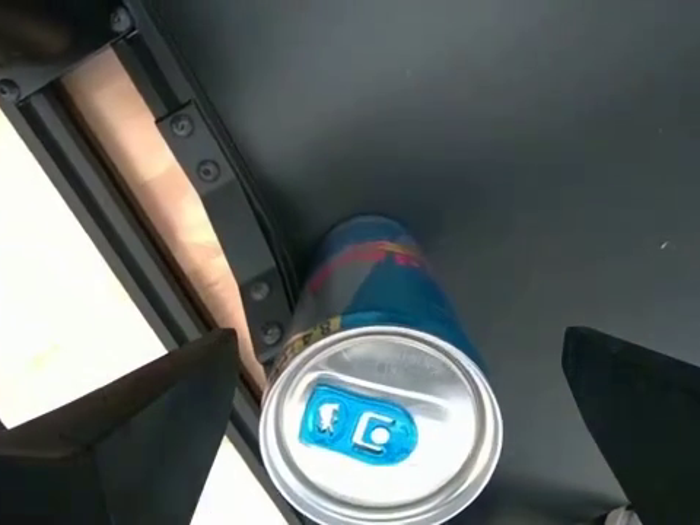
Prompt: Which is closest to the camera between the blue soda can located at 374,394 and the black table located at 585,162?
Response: blue soda can

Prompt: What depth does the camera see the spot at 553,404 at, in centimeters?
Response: 24.6

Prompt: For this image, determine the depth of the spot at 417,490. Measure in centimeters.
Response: 10.4

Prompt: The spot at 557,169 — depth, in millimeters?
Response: 214

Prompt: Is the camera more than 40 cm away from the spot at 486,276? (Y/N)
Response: N

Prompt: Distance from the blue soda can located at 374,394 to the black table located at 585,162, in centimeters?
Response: 17.0

